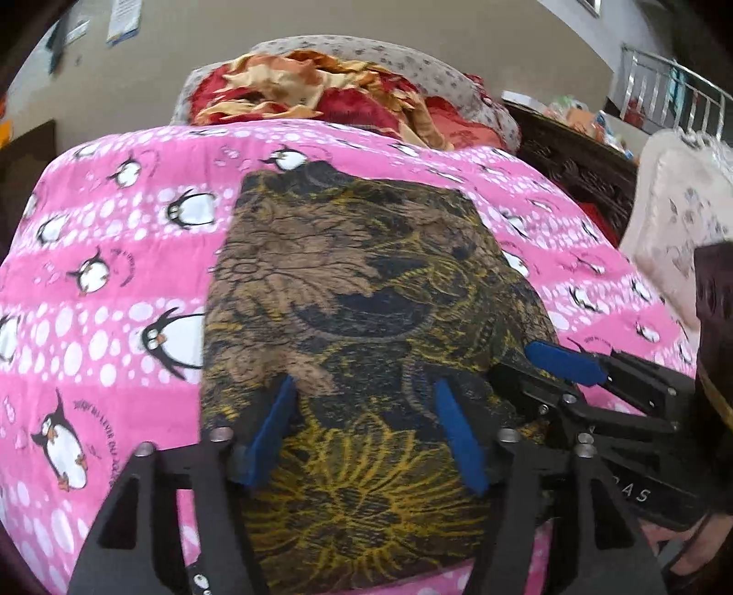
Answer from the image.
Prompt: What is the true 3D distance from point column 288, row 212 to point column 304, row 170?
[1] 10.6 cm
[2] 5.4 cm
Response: 2

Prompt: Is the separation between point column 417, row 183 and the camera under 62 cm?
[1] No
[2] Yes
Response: 2

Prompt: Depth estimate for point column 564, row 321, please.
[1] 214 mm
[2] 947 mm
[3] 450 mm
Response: 1

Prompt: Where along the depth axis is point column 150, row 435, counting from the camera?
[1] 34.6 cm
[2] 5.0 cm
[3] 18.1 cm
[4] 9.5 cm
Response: 4

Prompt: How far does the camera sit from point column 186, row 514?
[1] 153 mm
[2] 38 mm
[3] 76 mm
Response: 3

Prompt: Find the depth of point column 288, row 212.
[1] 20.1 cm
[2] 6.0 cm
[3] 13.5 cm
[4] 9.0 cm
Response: 1

